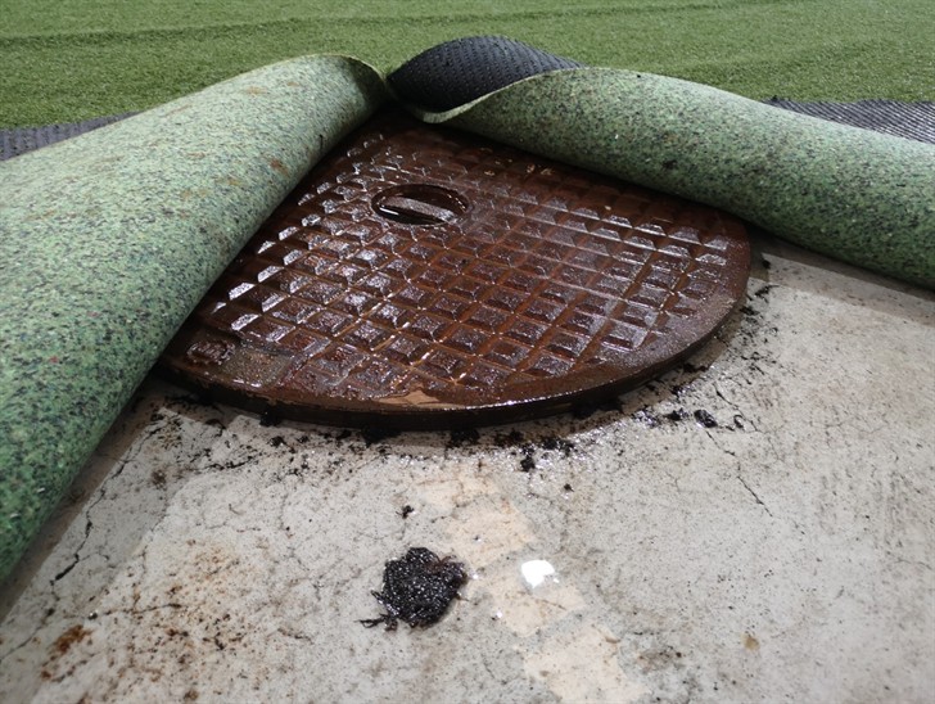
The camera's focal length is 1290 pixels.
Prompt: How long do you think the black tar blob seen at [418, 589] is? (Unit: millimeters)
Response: 95

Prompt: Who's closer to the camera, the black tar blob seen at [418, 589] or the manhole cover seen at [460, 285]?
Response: black tar blob

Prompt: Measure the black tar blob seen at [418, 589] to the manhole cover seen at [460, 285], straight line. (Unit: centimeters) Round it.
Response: 35

